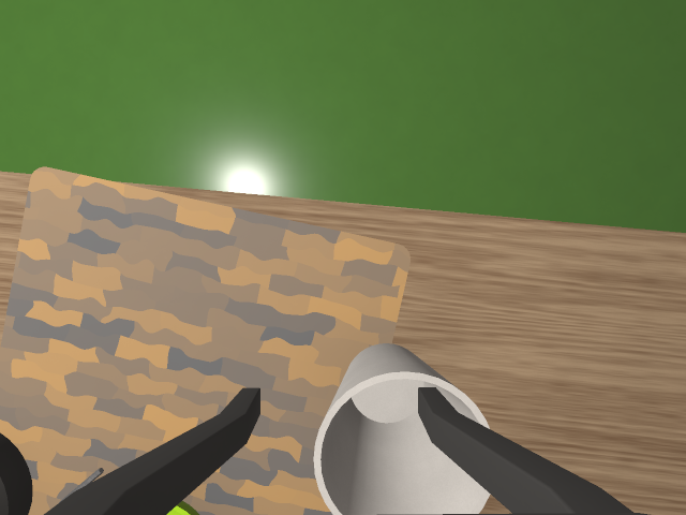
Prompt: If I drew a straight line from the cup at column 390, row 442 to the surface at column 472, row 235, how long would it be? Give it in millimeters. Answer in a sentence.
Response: The surface at column 472, row 235 lies at a distance from the cup at column 390, row 442 of about 135 mm.

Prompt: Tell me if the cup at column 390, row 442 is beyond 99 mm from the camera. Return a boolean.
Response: True

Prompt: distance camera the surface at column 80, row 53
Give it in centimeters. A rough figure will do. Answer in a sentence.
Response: In this image, the depth of the surface at column 80, row 53 is roughly 87 cm.

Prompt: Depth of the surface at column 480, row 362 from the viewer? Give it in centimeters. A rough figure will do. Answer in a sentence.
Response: The distance from the camera to the surface at column 480, row 362 is 23 cm.

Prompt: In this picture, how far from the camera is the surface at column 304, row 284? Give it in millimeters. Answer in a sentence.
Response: The range from the camera to the surface at column 304, row 284 is 230 mm.

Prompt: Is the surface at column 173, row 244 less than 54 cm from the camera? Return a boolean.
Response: True

